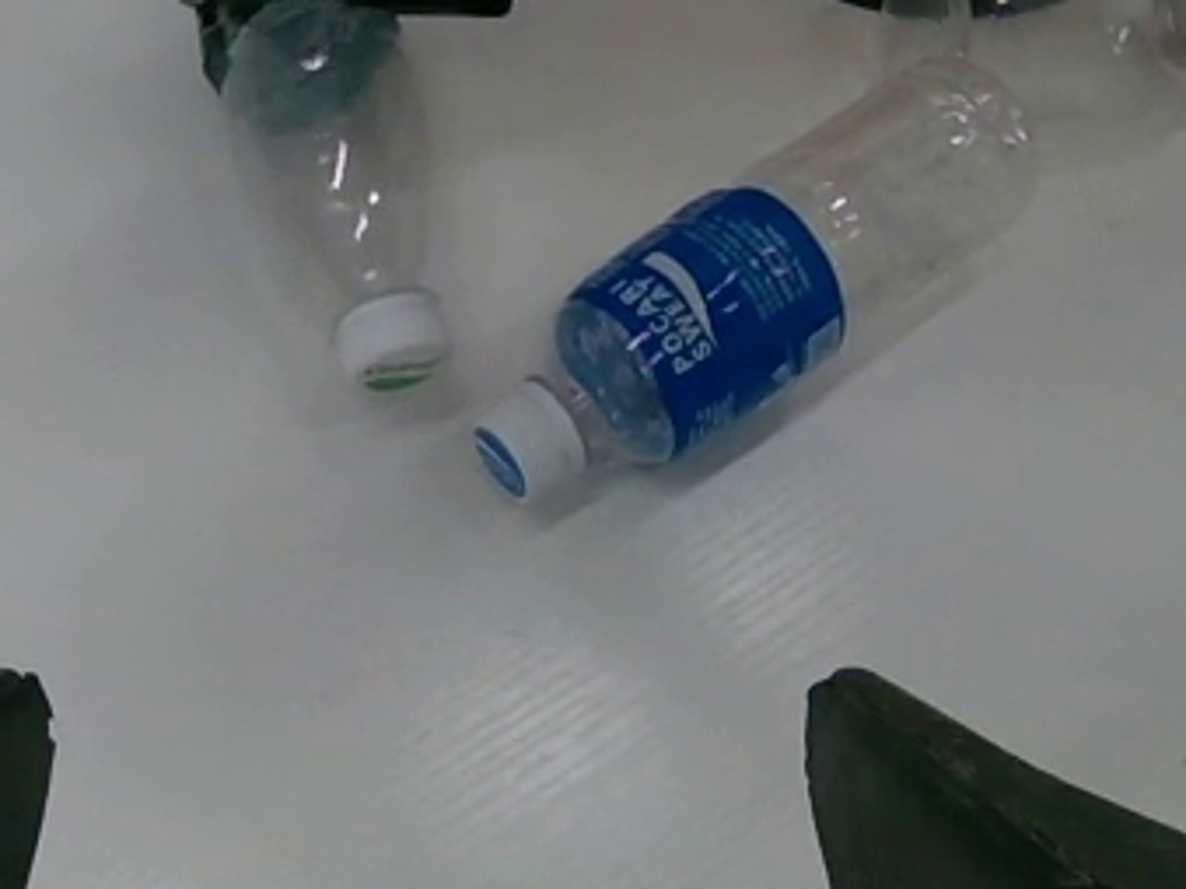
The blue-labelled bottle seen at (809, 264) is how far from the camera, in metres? about 0.404 metres
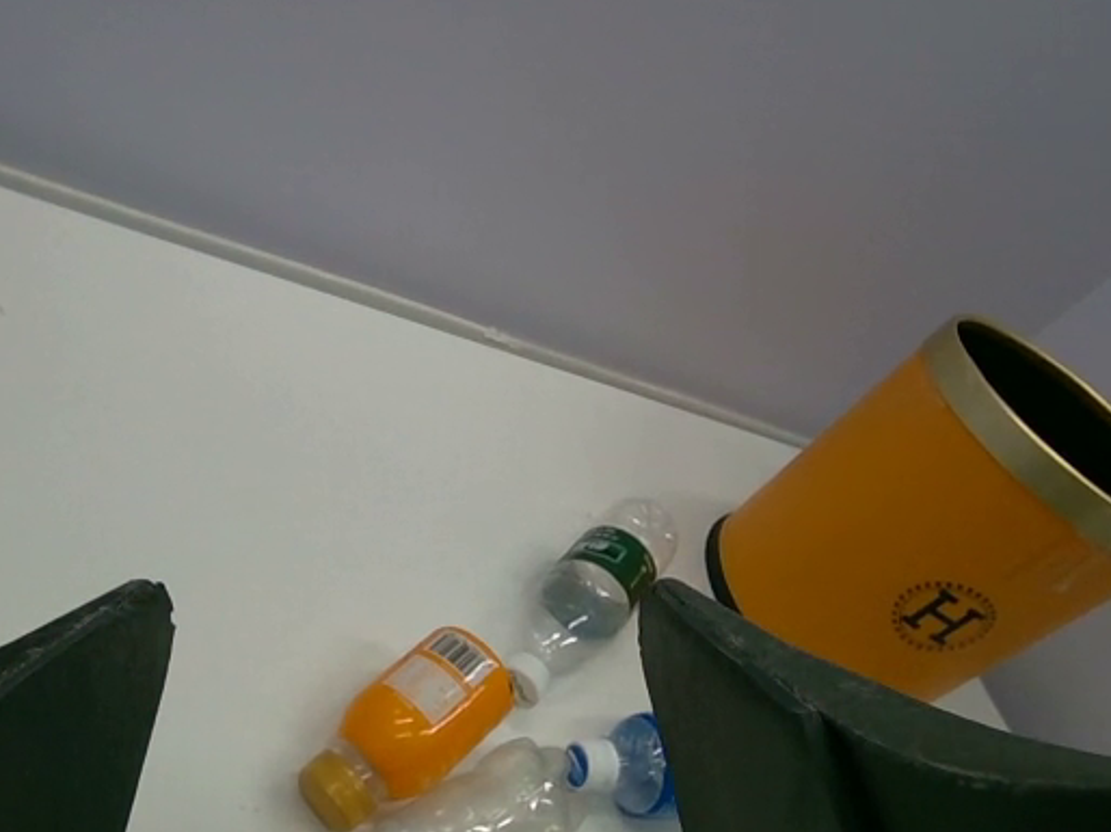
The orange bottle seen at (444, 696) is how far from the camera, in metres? about 0.435 metres
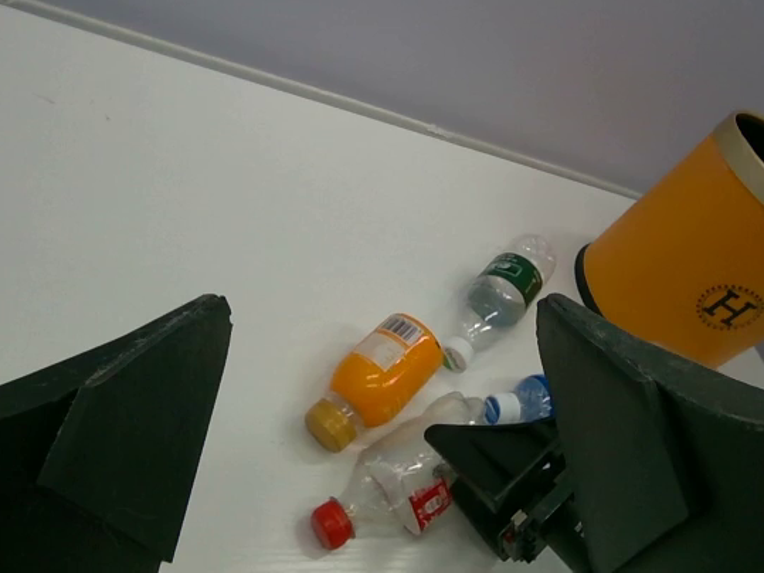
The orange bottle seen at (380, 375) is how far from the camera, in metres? about 0.428 metres
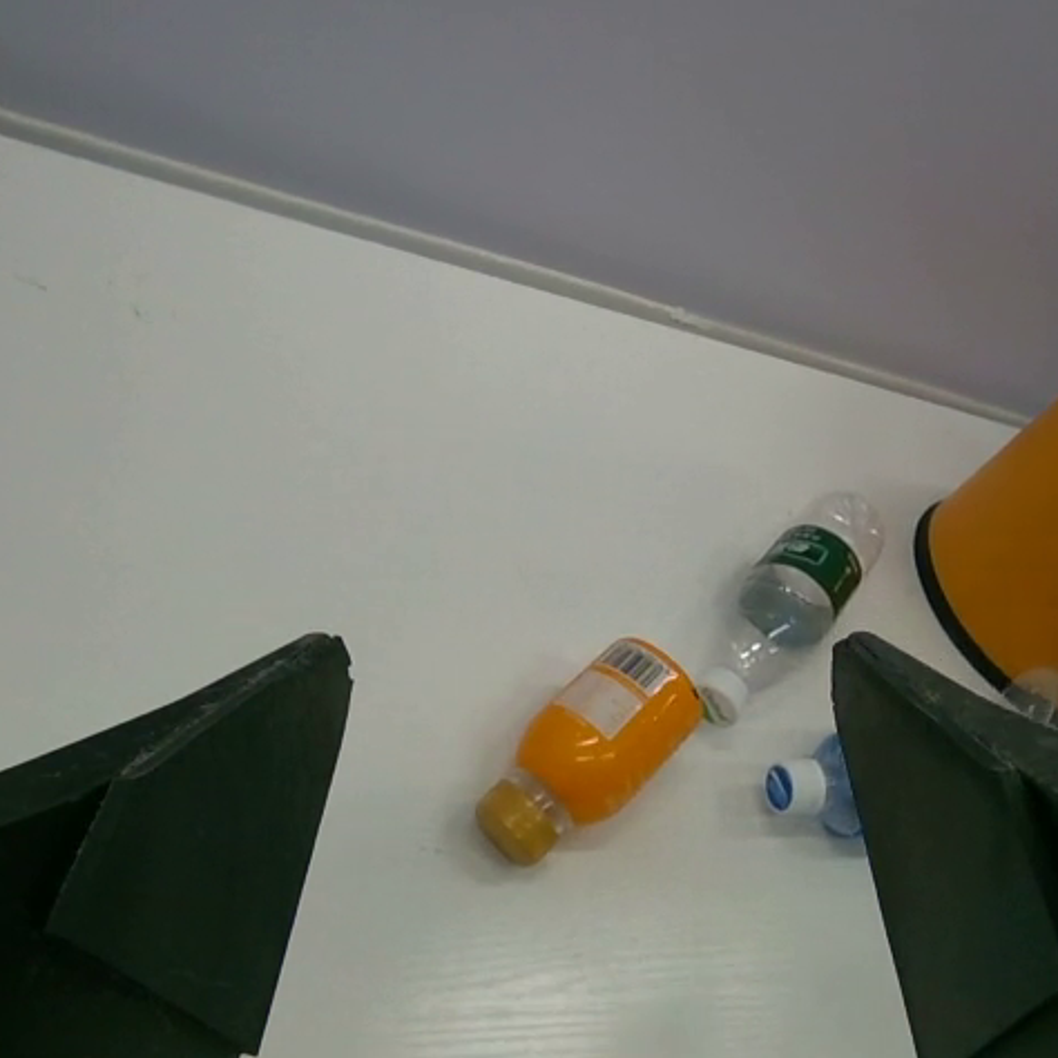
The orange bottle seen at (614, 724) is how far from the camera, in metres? about 0.414 metres
